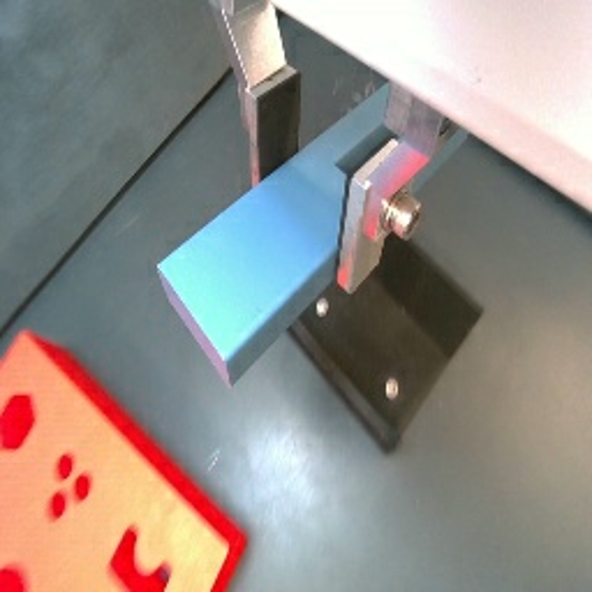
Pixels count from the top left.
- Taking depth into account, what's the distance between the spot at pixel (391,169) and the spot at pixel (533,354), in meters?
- around 0.242 meters
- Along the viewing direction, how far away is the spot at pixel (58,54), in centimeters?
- around 34.0 centimeters
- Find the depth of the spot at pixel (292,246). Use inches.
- around 5.5 inches
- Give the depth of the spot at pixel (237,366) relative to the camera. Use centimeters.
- around 12.5 centimeters
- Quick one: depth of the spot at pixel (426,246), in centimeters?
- around 32.1 centimeters
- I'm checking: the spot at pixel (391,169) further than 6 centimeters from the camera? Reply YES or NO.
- YES
